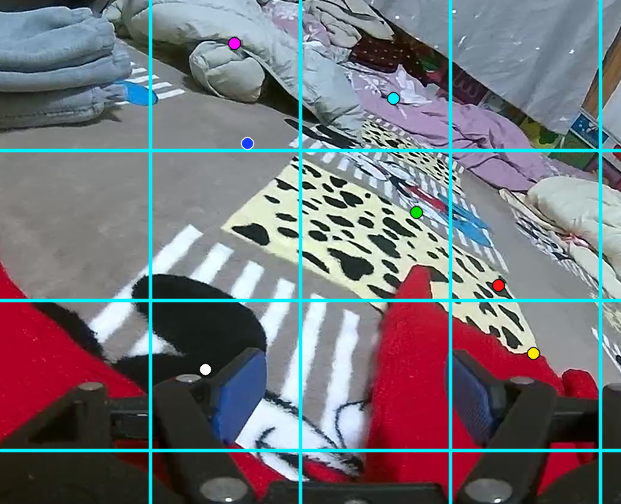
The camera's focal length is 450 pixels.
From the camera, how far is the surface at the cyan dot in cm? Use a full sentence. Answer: The scene depth at the surface at the cyan dot is 117.4 cm.
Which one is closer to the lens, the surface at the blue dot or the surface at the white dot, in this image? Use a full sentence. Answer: When the surface at the blue dot and the surface at the white dot are compared by distance to the camera, the closer is the surface at the white dot.
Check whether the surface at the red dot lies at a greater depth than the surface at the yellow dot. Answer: yes
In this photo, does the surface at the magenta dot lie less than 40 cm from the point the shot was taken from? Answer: no
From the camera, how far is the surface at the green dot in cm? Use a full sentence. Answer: The z-distance from the camera to the surface at the green dot is 57.5 cm.
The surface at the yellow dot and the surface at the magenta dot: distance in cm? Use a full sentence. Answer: The vector from the surface at the yellow dot to the surface at the magenta dot has a length of 56.0 cm.
